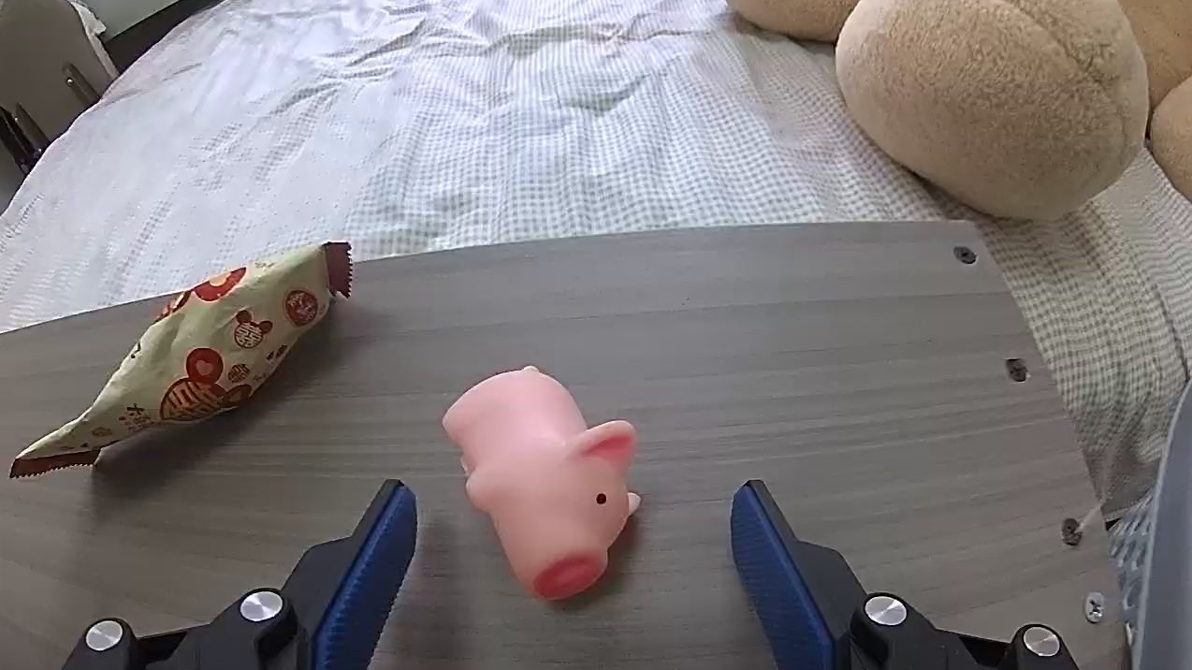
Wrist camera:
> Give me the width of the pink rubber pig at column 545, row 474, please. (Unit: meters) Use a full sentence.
The width of the pink rubber pig at column 545, row 474 is 0.031 meters.
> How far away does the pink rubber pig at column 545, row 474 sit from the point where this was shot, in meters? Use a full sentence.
The pink rubber pig at column 545, row 474 sits 0.102 meters from the camera.
